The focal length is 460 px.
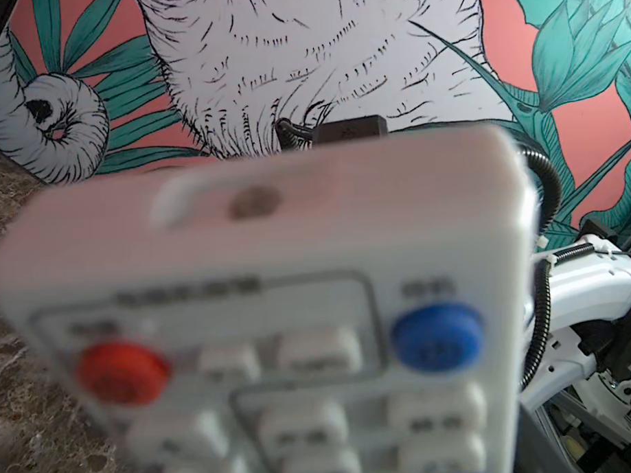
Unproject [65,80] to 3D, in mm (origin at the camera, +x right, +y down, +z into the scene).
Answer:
(-390, -232, 735)

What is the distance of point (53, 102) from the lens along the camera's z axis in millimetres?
750

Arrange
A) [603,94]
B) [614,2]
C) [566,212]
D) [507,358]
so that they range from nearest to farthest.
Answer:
[507,358] → [614,2] → [603,94] → [566,212]

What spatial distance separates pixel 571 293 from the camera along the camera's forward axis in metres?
0.38

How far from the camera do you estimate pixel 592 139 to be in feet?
2.18

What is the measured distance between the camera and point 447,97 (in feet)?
2.18

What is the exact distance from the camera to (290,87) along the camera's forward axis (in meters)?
0.69

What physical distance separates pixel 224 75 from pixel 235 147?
0.346ft

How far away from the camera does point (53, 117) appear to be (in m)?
0.76

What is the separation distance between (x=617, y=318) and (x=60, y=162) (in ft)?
2.64

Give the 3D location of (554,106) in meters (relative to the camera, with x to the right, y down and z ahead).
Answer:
(0.362, -0.183, 0.652)

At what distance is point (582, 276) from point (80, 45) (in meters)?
0.74

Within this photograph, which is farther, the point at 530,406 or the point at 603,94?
the point at 603,94

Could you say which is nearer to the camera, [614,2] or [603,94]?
[614,2]

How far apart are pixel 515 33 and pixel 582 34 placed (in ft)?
0.32

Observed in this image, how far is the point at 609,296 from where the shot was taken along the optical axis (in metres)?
0.40

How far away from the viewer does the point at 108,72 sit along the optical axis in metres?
0.72

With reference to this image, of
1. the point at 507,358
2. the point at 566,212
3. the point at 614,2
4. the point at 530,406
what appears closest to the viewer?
the point at 507,358

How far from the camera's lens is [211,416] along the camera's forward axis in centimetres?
5.5

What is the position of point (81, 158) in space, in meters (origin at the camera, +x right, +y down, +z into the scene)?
(-0.377, -0.123, 0.777)

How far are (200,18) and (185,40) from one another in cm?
3.8

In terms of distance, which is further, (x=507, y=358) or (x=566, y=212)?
(x=566, y=212)

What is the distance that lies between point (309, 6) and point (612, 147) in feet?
1.66
